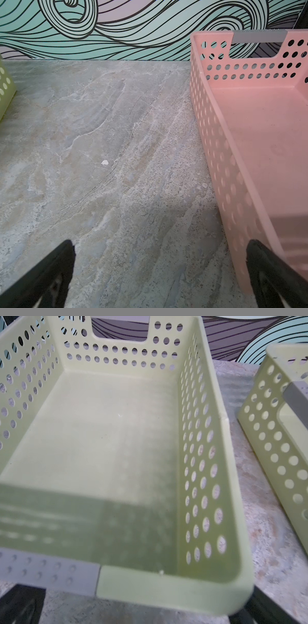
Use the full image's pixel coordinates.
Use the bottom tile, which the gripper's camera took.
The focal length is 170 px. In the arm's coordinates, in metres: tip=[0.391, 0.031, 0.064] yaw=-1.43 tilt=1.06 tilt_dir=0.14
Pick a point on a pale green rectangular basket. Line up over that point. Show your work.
Pale green rectangular basket: pixel (90, 435)
Spot straight below the gripper: (133, 571)
Offset right in the image ≈ -0.053 m
Offset up in the image ≈ 0.146 m
Image right, in the arm's axes = (cos(yaw), sin(yaw)) = (cos(-1.43), sin(-1.43)) = (0.140, -0.990)
Image up, in the arm's axes = (-sin(yaw), cos(yaw)) = (0.990, 0.140)
Move = offset right × image right + offset up × image up = -0.053 × (0.140, -0.990) + 0.146 × (0.990, 0.140) = (0.137, 0.073) m
New position = tip + move = (0.391, 0.031) + (0.137, 0.073) = (0.528, 0.104) m
Distance to move = √(0.137² + 0.073²) = 0.155 m
Lined up before the move (within 0.02 m)? 0.155 ≥ 0.02, so no
